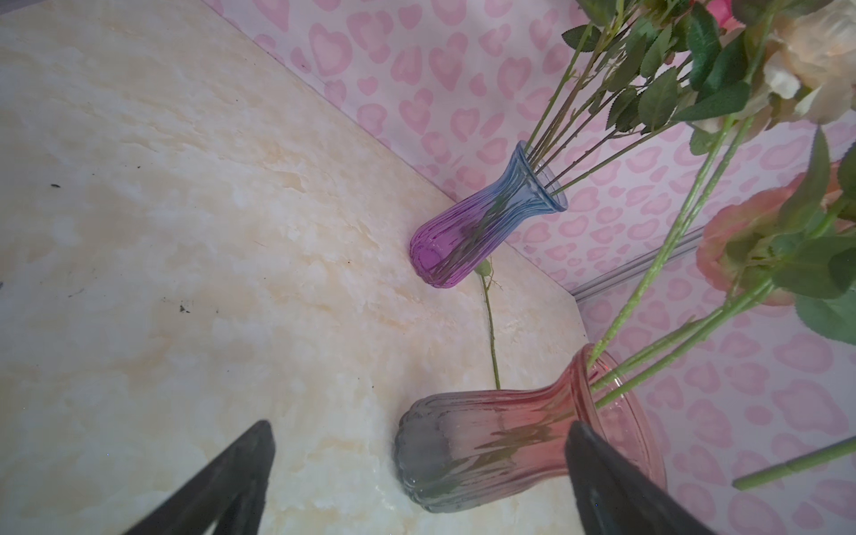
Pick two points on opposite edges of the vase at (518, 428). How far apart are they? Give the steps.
Actual span ~ 22.6 cm
Endpoints: (395, 442), (644, 414)
Span in the image = sqrt((644 - 395)**2 + (442 - 414)**2) = 251 px
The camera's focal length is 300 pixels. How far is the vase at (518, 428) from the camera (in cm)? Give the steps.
Distance = focal length * actual span / span in the image = 300 * 22.6 / 251 = 27.0 cm
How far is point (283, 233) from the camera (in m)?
0.352
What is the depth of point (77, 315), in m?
0.211
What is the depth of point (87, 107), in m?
0.276
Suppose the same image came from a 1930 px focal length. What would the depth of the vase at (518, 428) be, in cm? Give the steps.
Distance = focal length * actual span / span in the image = 1930 * 22.6 / 251 = 173.8 cm
